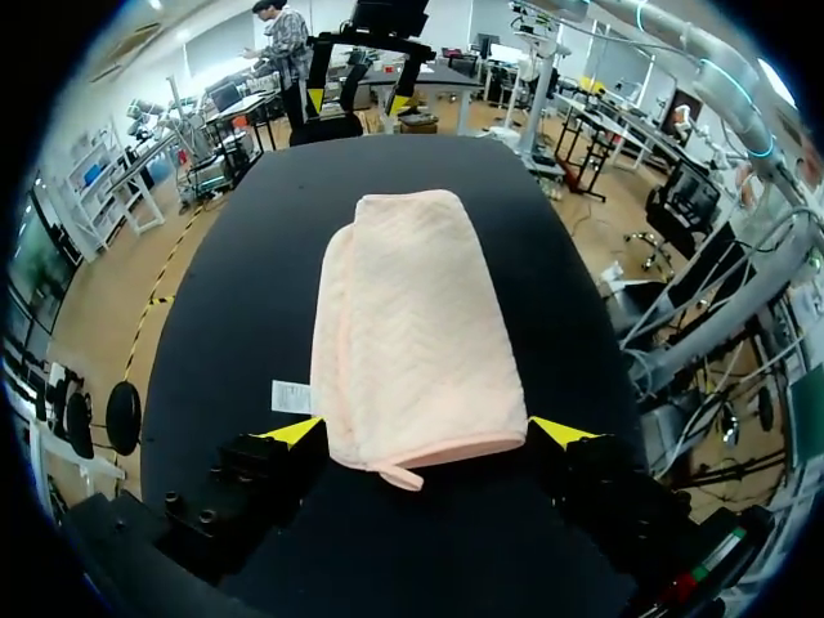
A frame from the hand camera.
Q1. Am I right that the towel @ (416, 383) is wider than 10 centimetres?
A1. yes

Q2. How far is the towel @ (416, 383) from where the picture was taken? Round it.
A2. about 23 centimetres

